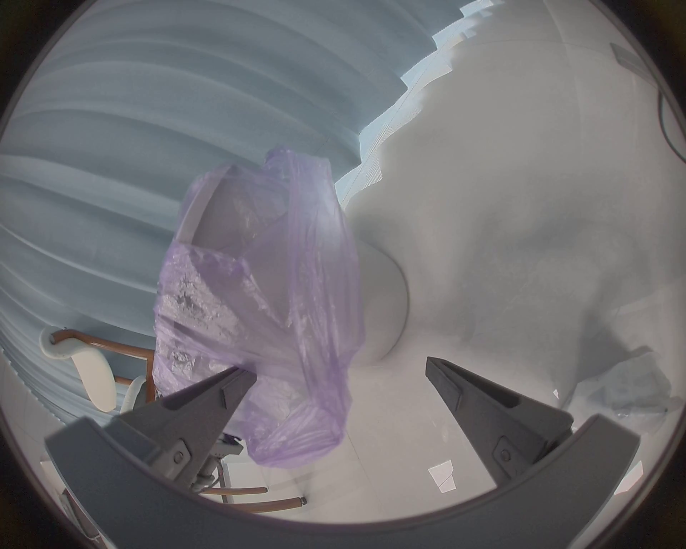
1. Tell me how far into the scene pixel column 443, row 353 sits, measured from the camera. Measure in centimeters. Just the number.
18
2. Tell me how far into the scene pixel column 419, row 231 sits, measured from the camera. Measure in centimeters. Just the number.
25
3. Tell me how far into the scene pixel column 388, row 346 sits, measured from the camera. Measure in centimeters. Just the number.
23
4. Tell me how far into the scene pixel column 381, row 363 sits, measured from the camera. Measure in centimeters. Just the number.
25
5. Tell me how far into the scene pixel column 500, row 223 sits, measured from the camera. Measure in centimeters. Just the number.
16
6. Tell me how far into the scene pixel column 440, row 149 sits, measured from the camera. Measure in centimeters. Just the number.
25
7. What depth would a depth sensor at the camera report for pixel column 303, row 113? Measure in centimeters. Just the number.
31
